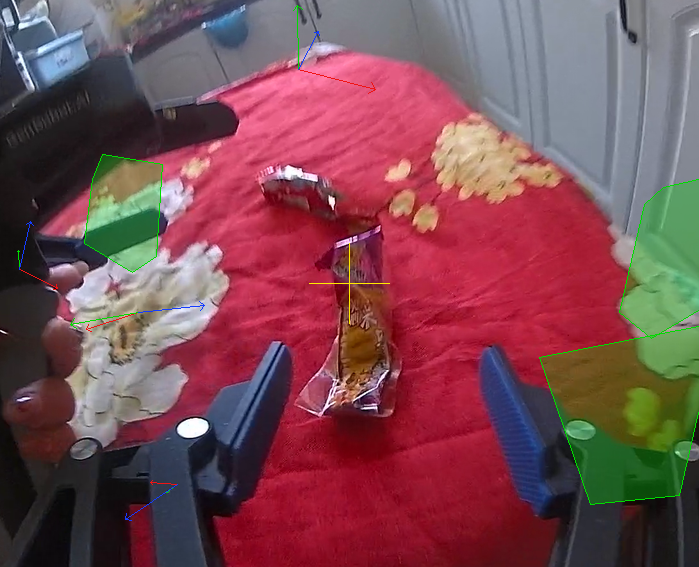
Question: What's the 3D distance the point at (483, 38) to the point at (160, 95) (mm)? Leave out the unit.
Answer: 1291

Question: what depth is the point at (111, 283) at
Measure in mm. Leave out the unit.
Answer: 273

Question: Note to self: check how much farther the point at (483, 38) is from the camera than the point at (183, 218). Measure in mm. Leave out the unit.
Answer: 645

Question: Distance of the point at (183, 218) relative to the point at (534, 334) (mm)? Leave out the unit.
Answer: 270

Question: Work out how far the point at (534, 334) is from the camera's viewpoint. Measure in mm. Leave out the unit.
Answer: 141

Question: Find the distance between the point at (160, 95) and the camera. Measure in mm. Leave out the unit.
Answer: 1403

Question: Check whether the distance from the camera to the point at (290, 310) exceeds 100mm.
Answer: yes

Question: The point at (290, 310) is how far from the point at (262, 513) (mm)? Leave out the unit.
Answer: 101

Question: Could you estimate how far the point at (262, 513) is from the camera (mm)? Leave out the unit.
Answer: 130

